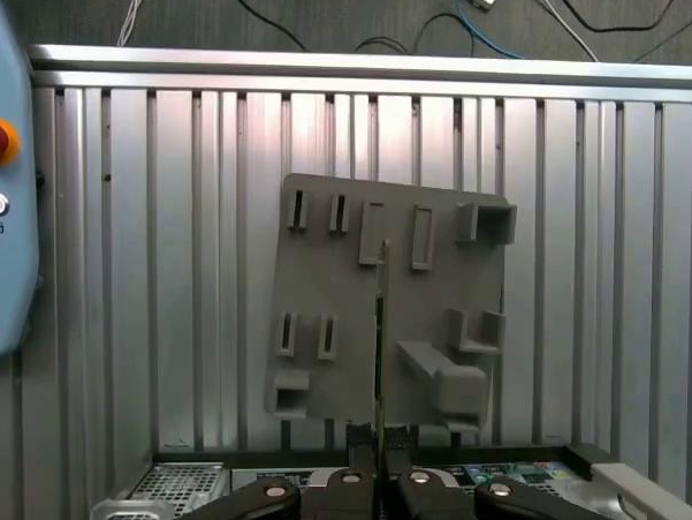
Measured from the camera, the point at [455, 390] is 27.8 cm away.
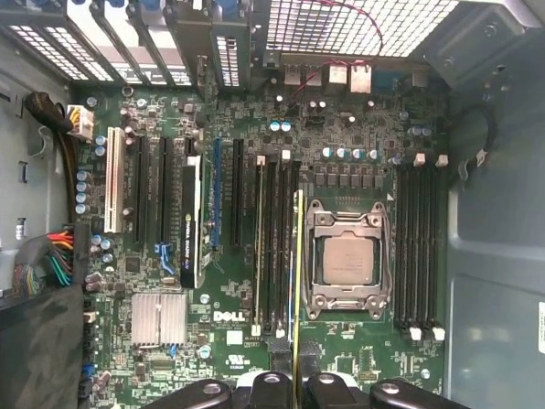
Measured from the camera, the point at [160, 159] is 30.3 cm away.
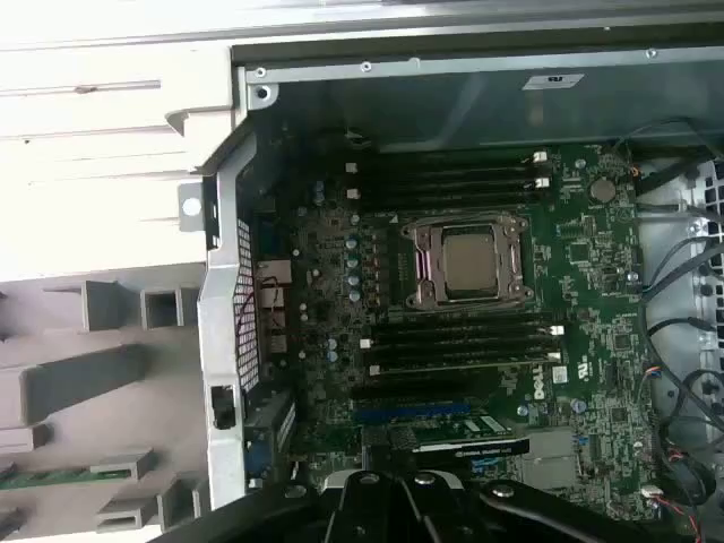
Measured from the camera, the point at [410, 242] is 35.8 cm away.
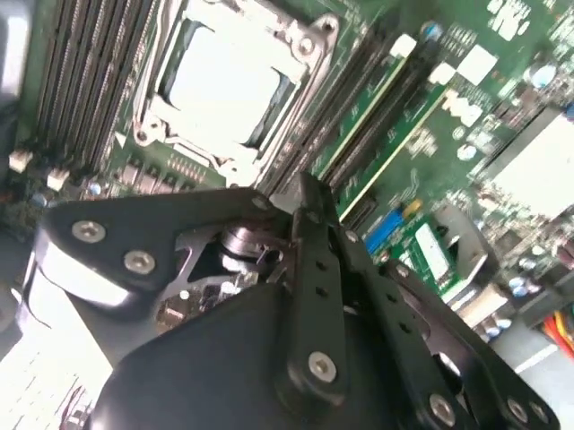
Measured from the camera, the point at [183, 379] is 6.0 cm away.
